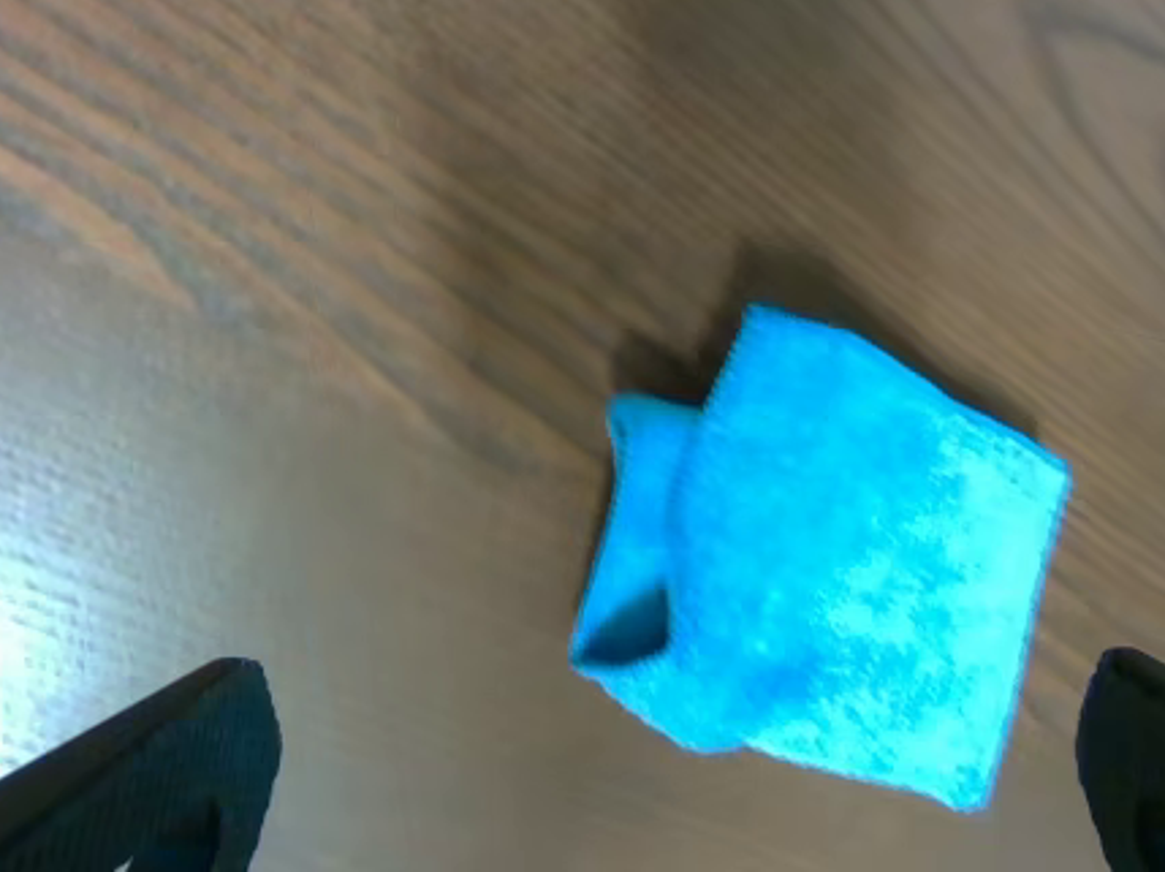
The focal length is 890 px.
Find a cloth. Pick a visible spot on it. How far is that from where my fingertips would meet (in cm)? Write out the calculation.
Where the fingertips would meet: pixel (653, 697), depth: about 9.5 cm
Cloth: pixel (813, 596), depth: about 27.5 cm
Forward = object depth - fingertip depth = 27.5 - 9.5 = 18.0 cm
Right of the fingertips: about 4.8 cm
Down from the fingertips: about 3.2 cm
Distance = sqrt(forward^2 + right^2 + down^2) = sqrt(18.0^2 + 4.8^2 + 3.2^2) = 18.9 cm
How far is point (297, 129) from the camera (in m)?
0.24
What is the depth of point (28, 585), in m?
0.22
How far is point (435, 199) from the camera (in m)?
0.26
